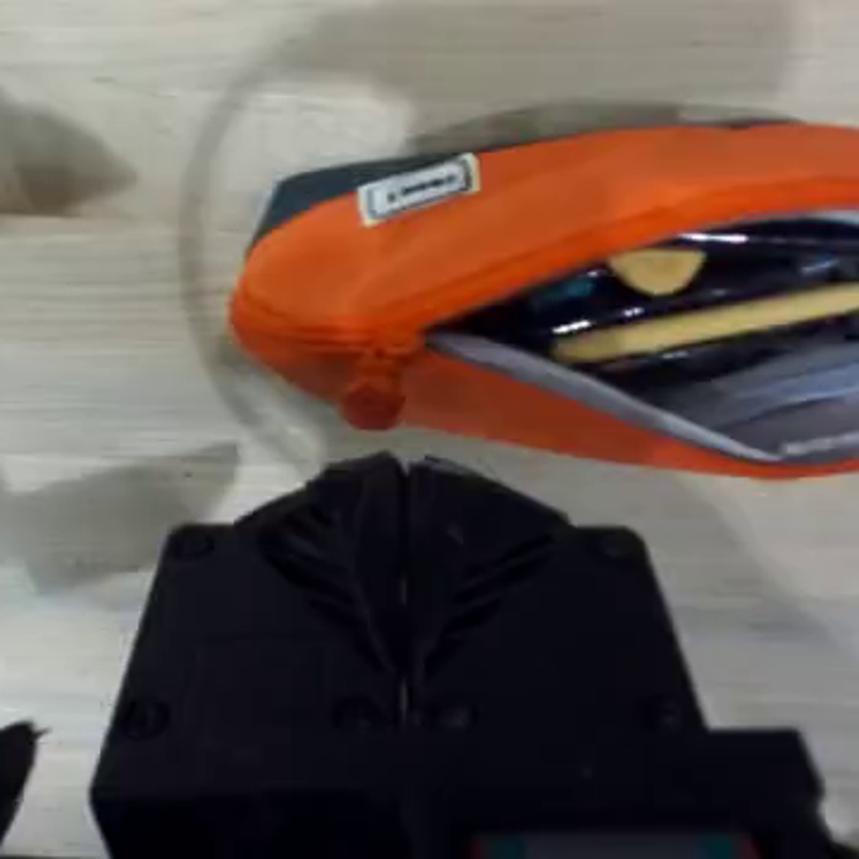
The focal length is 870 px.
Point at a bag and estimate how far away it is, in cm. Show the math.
Position in the image: (421, 249)
Opposite edges: (628, 132), (628, 461)
Size in pixels = 461 − 132 = 329 px
Physical size ≈ 9.4 cm
Distance = focal length × physical size / size in pixels = 870 × 9.4 / 329 = 24.9 cm
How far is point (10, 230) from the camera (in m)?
0.315
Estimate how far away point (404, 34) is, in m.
0.295
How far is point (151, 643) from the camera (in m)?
0.147
